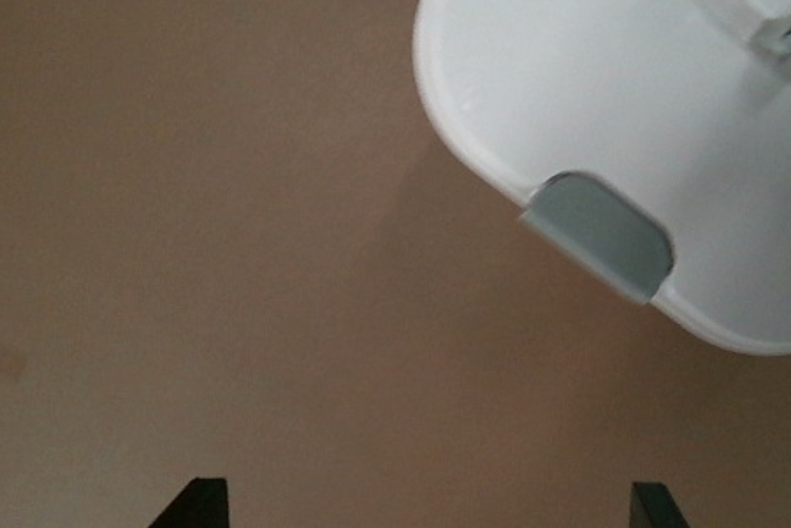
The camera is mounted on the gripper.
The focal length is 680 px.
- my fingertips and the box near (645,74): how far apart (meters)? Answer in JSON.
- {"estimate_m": 0.176}
